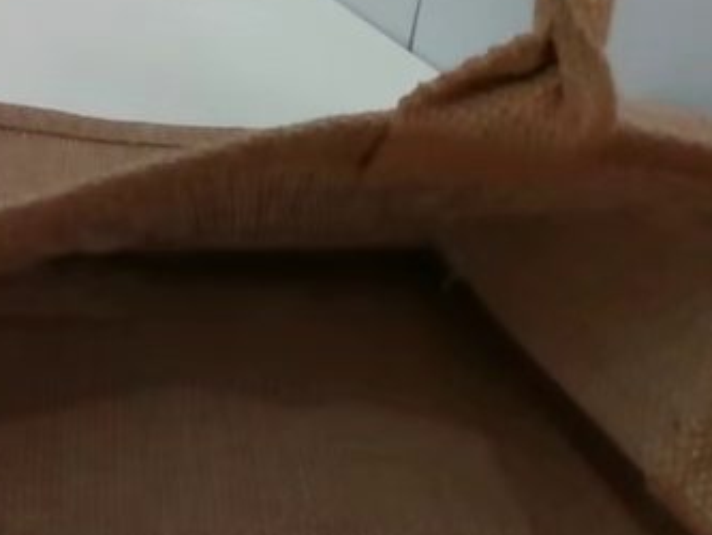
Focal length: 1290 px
- Find the real distance, not the image one, between the surface at x=420, y=18 and the surface at x=159, y=48. (Unit: centimeters)
= 11.8
- How far away does the surface at x=214, y=26 sit from the point where this was shot (centimeters)?
= 59.4
- From this vantage point, how far off is the surface at x=31, y=41 (centimeters)?
= 54.6
- 100cm: is the surface at x=323, y=65 farther than that from the camera? True or false?
= false
- What depth would a depth sensor at the camera report for the surface at x=172, y=65 (centimeters)?
= 55.0
- For the log: distance between the surface at x=31, y=41 and the surface at x=214, y=26 (centimeters)?
= 8.9
- Depth of the surface at x=50, y=41 from the viewer (centimeters)?
= 55.1
- Can you estimate how far the surface at x=50, y=41 is from the surface at x=323, y=65 (centimeters)?
= 12.0
